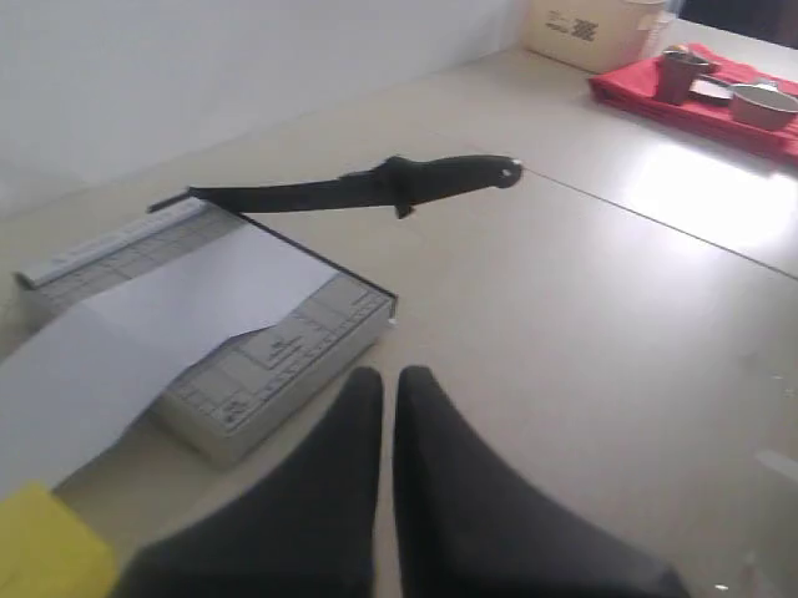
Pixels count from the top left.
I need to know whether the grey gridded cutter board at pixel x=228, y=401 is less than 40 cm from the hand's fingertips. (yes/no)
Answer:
Yes
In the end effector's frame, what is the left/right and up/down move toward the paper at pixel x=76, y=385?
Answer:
Aligning the claw with the paper at pixel x=76, y=385 in the gripper's own frame takes 192 mm to the left and 129 mm down.
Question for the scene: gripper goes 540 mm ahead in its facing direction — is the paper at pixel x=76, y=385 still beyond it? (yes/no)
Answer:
No
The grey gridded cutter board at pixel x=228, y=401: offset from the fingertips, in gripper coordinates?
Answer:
Move the gripper 99 mm to the left, 141 mm down and 227 mm forward.
